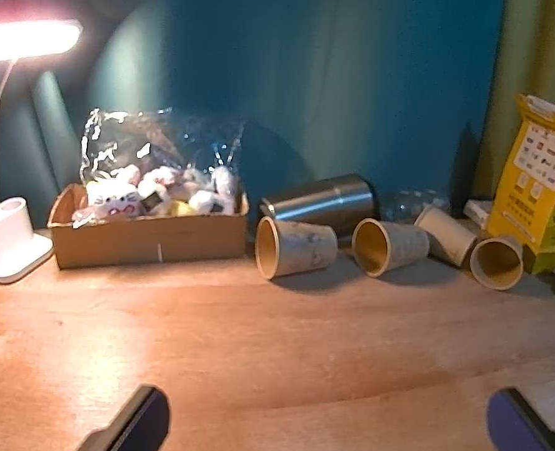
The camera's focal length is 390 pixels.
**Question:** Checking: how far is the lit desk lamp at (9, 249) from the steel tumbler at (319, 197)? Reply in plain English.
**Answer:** 17.2 in

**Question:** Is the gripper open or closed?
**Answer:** The gripper is open.

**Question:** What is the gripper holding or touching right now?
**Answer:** The gripper isn't holding or touching anything.

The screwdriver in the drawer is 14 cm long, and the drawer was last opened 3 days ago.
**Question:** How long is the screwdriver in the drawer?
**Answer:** 14 cm

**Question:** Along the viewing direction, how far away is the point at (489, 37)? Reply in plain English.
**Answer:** Roughly 20.7 in from the viewpoint.

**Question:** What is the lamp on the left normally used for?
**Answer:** Lighting up a desk

